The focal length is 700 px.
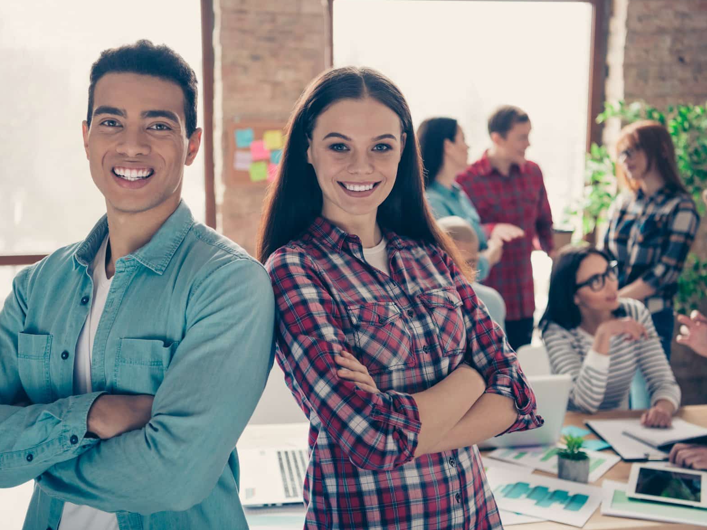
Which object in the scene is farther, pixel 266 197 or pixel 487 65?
pixel 487 65

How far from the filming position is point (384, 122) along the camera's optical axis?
1411 millimetres

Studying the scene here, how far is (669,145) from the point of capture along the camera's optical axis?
3.41m

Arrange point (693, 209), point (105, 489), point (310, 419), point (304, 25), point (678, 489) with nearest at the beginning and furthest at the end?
point (105, 489) < point (310, 419) < point (678, 489) < point (693, 209) < point (304, 25)

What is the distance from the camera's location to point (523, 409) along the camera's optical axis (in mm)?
1413

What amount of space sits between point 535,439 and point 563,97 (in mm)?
3220

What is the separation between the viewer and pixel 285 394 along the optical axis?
2.35 metres

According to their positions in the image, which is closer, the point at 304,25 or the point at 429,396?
the point at 429,396

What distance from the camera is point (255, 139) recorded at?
402 cm

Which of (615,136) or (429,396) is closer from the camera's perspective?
(429,396)

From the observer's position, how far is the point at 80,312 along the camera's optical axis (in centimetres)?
127

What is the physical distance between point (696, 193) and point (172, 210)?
338 cm

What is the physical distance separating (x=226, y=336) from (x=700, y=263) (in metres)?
3.59

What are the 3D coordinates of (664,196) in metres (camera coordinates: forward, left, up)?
(3.37, -1.51, 0.33)

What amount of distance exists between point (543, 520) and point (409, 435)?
1.93 feet

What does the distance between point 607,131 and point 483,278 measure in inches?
75.7

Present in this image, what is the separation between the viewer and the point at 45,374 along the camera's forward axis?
1.27 metres

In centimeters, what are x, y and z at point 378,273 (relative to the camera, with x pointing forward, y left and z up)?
(143, -5, -2)

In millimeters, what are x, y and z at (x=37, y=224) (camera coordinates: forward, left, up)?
(4139, 1879, 239)

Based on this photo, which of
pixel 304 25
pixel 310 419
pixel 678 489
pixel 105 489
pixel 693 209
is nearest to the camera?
pixel 105 489

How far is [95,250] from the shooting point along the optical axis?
4.56ft

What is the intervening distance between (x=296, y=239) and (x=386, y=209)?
0.25m

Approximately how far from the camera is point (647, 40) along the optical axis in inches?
167
